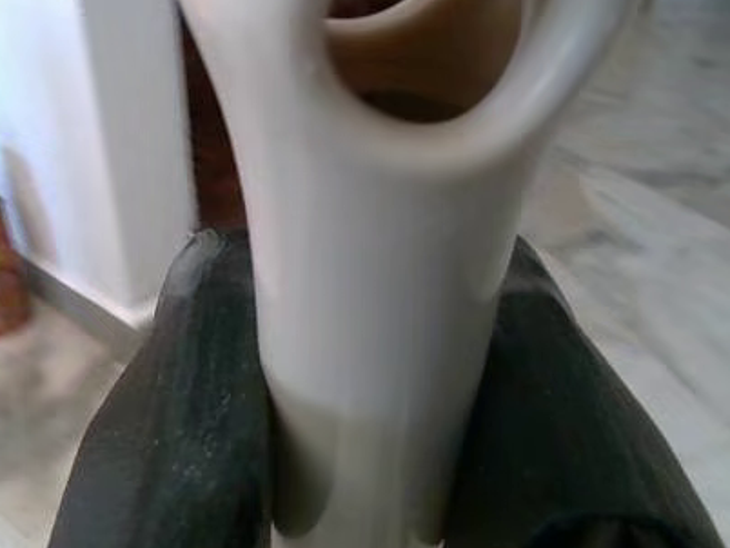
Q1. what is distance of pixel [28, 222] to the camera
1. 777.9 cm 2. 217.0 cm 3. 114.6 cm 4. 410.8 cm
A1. 3

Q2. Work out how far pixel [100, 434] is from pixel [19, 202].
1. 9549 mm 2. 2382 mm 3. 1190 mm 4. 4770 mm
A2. 3

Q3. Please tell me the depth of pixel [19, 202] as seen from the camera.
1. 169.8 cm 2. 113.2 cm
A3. 2

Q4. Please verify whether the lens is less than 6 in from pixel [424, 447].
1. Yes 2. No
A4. 1

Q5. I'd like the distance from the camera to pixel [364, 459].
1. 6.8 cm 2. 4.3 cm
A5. 1

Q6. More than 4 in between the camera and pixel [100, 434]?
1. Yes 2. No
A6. 2

